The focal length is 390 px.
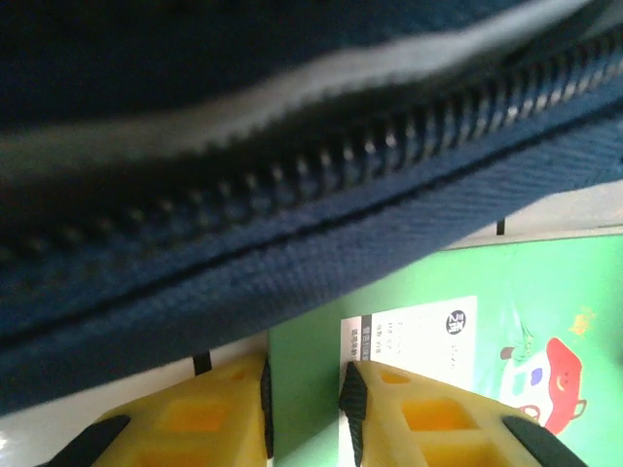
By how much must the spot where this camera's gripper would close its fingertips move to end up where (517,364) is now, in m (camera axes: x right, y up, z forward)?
(0.057, -0.002, 0.014)

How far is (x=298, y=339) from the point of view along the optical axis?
83 millimetres

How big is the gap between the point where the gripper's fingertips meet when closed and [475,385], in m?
0.045

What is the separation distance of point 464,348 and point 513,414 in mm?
37

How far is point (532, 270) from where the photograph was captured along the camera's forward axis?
10.4cm

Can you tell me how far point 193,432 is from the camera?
0.195ft

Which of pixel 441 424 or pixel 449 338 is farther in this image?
pixel 449 338

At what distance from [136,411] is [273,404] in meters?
0.029

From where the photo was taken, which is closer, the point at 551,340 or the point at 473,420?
the point at 473,420

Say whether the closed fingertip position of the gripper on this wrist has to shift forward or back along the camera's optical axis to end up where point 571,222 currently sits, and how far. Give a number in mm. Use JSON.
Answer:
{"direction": "forward", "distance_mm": 28}

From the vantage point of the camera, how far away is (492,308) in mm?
101

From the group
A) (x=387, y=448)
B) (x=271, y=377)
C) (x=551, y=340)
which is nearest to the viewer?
(x=387, y=448)

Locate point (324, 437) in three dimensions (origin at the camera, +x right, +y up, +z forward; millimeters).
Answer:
(3, -47, 90)

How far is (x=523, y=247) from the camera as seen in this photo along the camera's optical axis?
101mm

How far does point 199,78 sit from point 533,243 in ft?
0.302

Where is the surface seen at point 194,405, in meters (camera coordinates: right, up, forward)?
(-0.021, -0.031, 0.070)

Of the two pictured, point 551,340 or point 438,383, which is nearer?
point 438,383

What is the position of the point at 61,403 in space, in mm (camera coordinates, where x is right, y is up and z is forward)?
(-48, -33, 74)

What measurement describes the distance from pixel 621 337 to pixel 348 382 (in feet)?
0.318

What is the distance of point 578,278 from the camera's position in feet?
0.364

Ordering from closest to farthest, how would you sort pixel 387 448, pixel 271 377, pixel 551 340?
pixel 387 448 → pixel 271 377 → pixel 551 340

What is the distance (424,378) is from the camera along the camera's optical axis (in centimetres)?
7.8

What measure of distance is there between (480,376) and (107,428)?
0.090 metres

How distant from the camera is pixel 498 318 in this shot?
10.3 centimetres

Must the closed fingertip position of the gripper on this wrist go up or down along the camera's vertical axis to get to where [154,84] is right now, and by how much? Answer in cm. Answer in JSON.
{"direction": "up", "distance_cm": 6.2}

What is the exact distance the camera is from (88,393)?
76 mm
